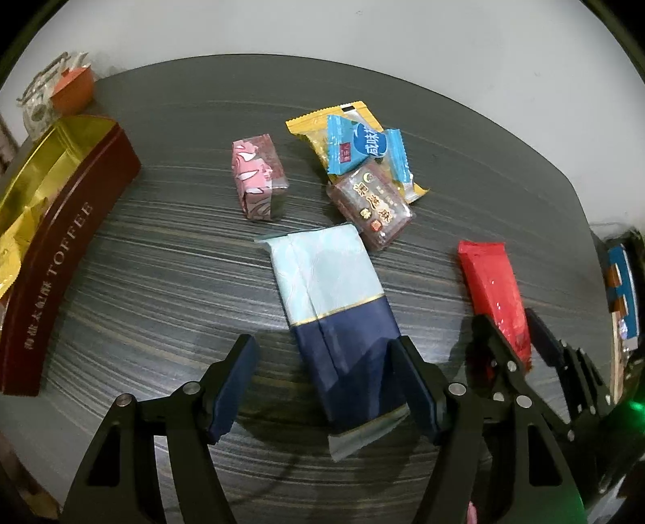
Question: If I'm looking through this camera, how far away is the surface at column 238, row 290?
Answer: Approximately 13.6 centimetres

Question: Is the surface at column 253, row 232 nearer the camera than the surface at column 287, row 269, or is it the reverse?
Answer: The surface at column 287, row 269

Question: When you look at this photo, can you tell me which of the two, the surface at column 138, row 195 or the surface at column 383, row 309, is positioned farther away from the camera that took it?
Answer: The surface at column 138, row 195

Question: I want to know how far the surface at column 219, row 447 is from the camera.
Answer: Approximately 10.0 centimetres

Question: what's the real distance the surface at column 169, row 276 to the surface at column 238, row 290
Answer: Approximately 4.6 centimetres

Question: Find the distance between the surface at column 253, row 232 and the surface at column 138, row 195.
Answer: Approximately 10.5 centimetres

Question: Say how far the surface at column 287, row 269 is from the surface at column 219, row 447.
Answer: Approximately 10.8 centimetres

